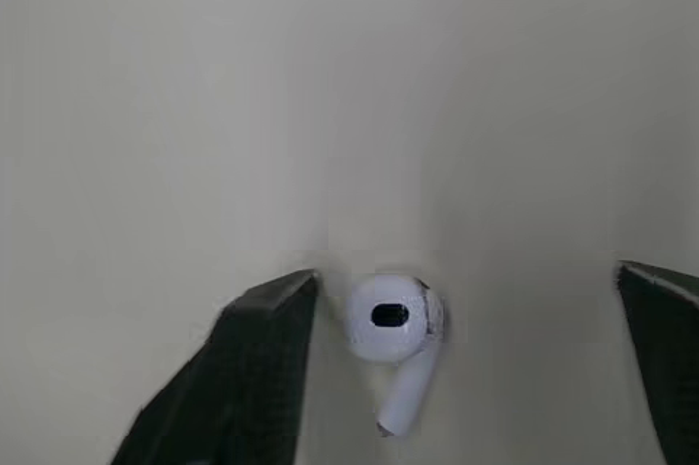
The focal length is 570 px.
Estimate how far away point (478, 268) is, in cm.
10.2
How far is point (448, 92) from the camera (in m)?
0.097
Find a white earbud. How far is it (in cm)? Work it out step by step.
Position in the image: (394, 313)
Edge pixels: (358, 355), (438, 355)
Apparent span = 438 - 358 = 80 px
True span ~ 1.4 cm
Depth = focal length * true span / apparent span = 570 * 1.4 / 80 = 10.0 cm
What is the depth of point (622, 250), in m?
0.101
